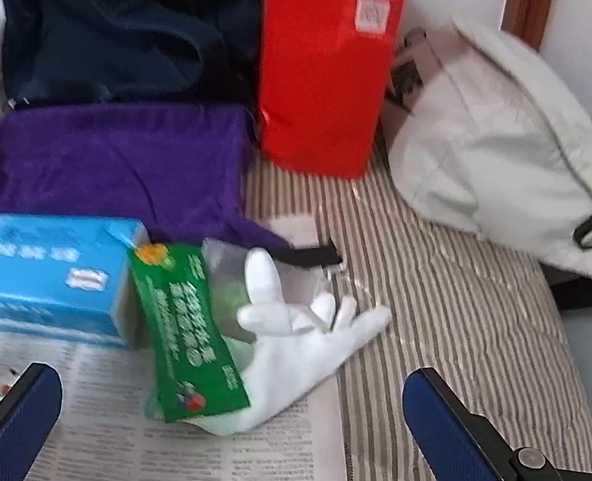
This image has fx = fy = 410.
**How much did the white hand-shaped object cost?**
The photo can't show what it cost, so I can't tell.

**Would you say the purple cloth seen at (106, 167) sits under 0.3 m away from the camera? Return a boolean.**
False

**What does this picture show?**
It shows a gripper's view of a striped surface holding a white hand-shaped object, a green packet, a blue box, a red item and some fabric items.

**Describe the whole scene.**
Several objects sit on a striped surface that is partly covered by a printed sheet of paper. A green packet rests against a white hand-shaped object, with a blue box to the left. Behind them are purple and dark fabric, a tall red item and an off-white fabric item.

